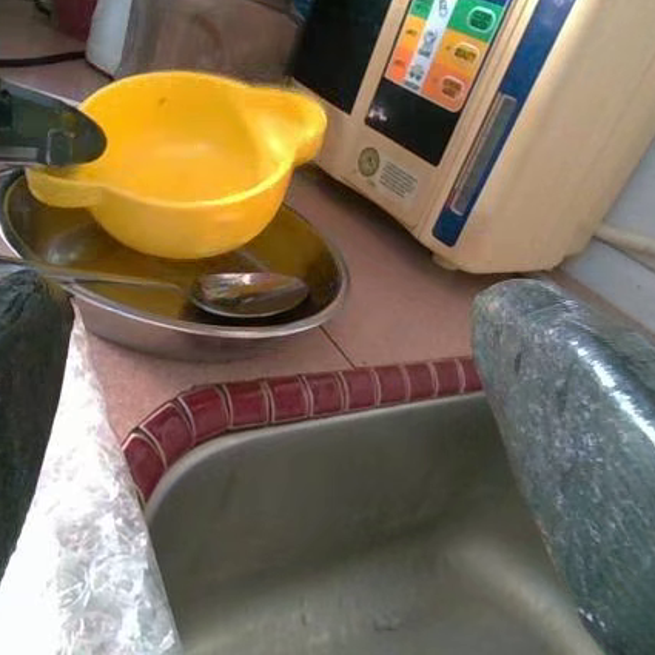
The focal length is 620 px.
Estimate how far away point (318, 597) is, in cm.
33.9
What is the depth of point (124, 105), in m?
0.319
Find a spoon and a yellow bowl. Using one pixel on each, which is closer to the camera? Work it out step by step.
Spoon: pixel (225, 293), depth ≈ 25.9 cm
Yellow bowl: pixel (188, 181), depth ≈ 32.8 cm
Compare the depths: 25.9 < 32.8
Closer to the camera: spoon
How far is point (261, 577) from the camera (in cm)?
31.9
